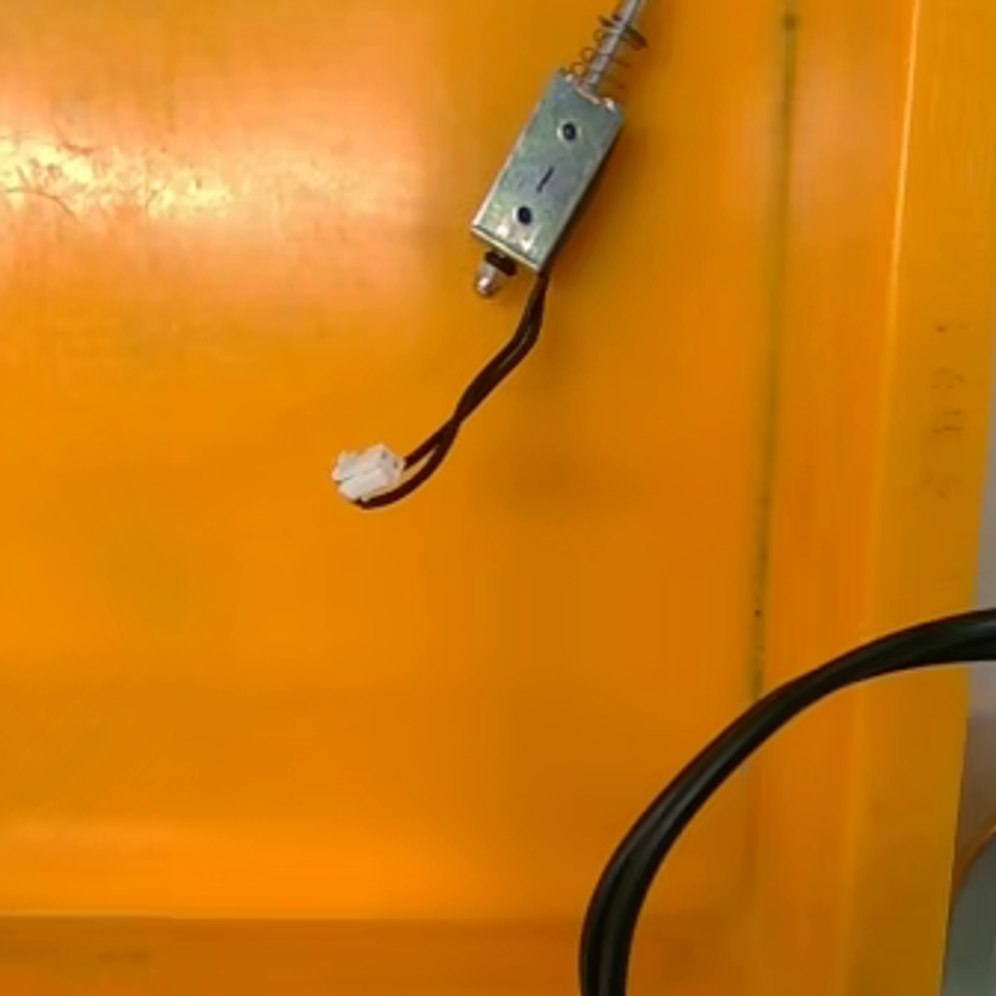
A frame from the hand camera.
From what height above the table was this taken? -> 22.3 centimeters
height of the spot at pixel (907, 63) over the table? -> 6.8 centimeters
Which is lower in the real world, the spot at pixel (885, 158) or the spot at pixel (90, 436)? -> The spot at pixel (90, 436)
